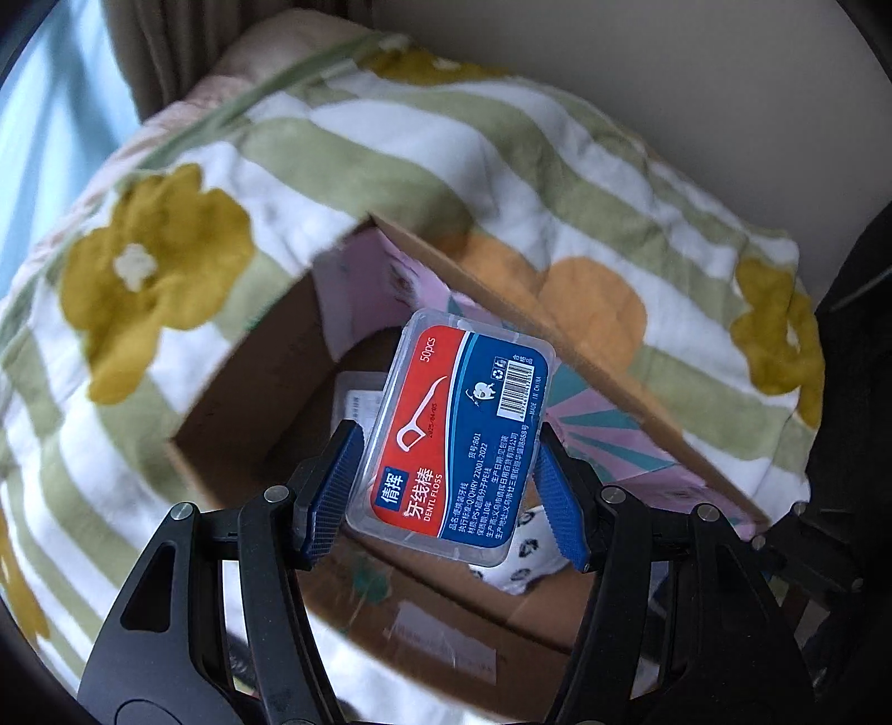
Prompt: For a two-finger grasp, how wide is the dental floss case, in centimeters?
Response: 5.1 cm.

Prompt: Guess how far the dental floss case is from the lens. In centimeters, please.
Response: 10.1 cm.

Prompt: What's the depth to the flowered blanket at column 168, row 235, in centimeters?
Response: 23.5 cm.

